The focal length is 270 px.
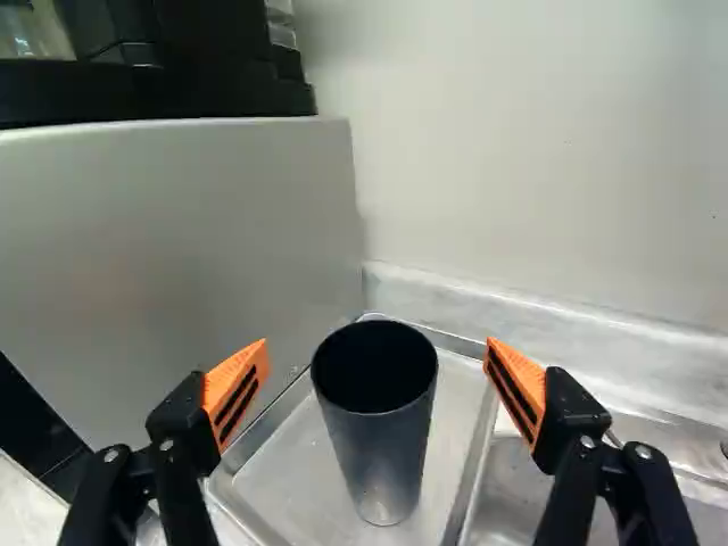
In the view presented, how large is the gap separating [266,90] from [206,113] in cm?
7.5

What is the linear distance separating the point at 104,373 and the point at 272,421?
18.9cm

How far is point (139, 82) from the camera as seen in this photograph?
0.591 ft

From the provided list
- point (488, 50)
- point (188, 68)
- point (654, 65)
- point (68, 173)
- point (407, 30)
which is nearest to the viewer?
point (68, 173)

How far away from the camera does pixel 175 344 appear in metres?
0.212

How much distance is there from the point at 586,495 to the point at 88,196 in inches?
10.48

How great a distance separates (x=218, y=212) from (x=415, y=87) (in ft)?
0.961

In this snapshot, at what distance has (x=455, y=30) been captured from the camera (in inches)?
11.84

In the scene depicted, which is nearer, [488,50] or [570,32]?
[570,32]

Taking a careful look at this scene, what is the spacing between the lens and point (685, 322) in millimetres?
316

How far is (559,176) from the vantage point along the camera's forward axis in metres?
0.315

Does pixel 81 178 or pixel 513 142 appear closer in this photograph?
pixel 81 178

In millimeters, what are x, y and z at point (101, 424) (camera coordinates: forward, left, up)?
(178, 185, -96)

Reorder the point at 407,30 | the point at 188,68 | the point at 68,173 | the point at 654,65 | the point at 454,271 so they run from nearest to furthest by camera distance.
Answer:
1. the point at 68,173
2. the point at 188,68
3. the point at 654,65
4. the point at 407,30
5. the point at 454,271

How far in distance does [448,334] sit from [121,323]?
0.383m

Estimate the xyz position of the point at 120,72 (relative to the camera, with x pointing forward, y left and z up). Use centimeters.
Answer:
(17.0, 16.7, 13.8)

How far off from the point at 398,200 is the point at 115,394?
387 mm

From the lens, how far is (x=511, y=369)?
0.141 meters

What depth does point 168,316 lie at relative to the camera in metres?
0.204

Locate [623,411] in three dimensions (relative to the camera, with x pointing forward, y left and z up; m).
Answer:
(0.322, -0.302, -0.155)

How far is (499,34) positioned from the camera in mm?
284

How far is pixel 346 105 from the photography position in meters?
0.399

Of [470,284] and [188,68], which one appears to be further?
[470,284]
